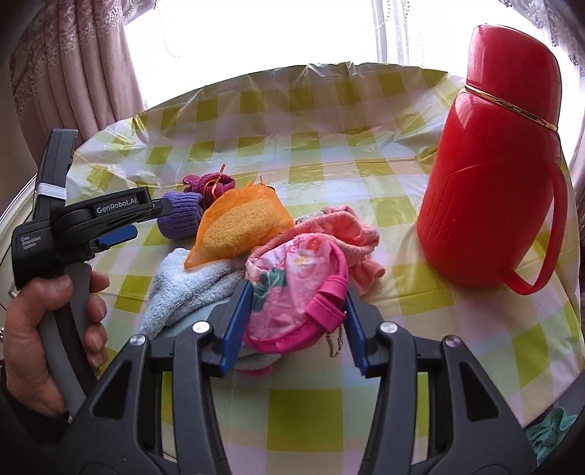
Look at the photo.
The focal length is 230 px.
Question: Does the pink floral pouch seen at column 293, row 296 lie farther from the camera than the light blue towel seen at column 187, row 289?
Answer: No

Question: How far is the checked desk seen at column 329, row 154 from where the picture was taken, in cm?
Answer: 39.3 cm

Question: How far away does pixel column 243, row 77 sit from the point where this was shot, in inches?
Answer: 16.5 in

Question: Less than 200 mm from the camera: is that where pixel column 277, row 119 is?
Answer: No

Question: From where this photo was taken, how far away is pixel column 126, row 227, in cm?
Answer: 21.6 cm

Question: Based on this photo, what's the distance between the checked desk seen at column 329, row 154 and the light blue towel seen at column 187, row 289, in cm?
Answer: 33.4 cm

